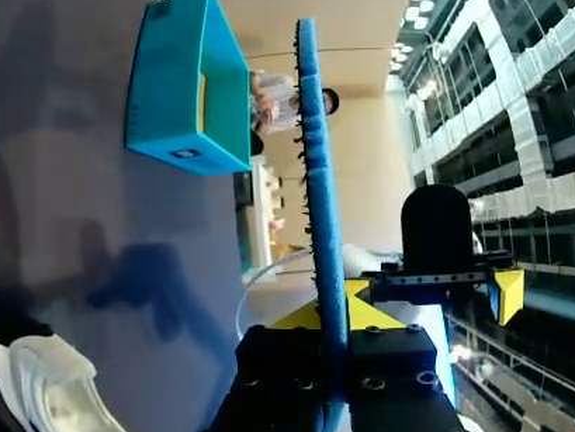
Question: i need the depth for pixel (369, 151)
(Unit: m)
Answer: Approximately 2.551 m.

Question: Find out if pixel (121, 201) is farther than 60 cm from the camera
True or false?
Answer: false

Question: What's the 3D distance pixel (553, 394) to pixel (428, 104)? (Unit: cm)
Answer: Straight line: 749.7 cm.

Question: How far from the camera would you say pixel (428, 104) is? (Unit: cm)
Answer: 657.1 cm.

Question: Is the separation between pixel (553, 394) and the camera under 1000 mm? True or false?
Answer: false

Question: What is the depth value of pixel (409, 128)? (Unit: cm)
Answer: About 696.2 cm.

